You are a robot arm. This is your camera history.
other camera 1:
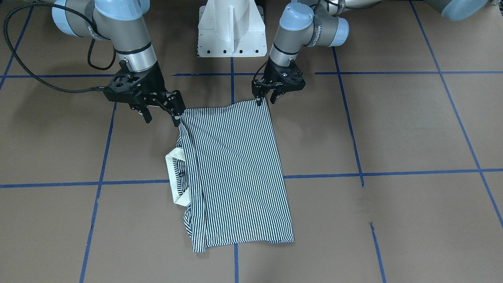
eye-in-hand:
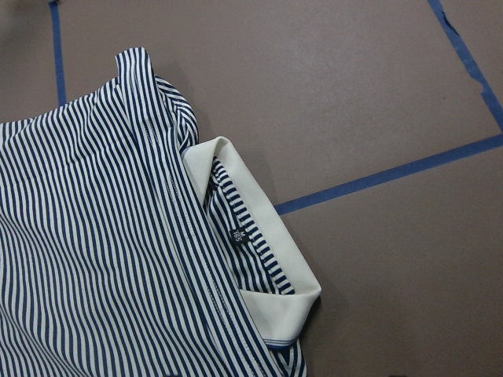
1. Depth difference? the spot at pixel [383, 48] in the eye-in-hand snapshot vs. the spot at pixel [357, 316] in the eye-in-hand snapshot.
63mm
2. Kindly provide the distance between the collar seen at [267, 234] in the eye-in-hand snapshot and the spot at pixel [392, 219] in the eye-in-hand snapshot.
104mm
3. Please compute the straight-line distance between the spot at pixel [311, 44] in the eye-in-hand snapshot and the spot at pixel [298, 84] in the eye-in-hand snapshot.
47mm
